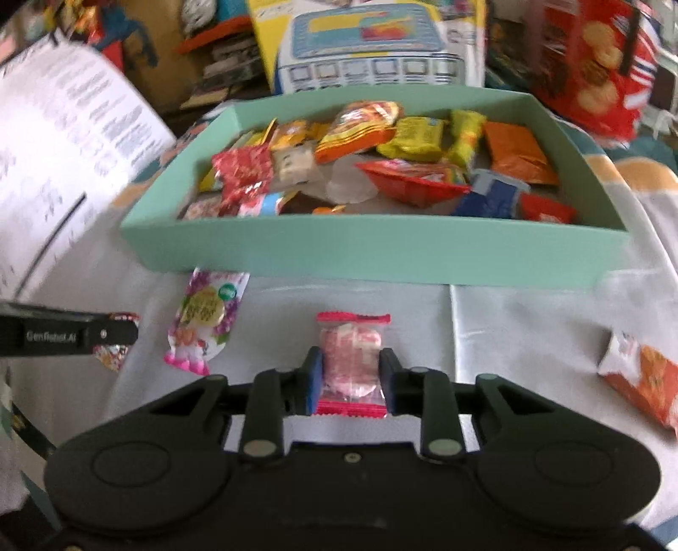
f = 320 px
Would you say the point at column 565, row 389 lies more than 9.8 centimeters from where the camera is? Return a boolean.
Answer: true
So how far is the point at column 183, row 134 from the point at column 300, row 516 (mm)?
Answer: about 636 millimeters
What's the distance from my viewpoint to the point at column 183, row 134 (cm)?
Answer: about 49.4 centimeters
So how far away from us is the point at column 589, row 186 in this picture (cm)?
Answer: about 18.5 centimeters
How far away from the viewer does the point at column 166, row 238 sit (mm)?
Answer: about 214 millimeters
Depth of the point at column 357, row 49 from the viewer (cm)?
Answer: about 34.2 centimeters
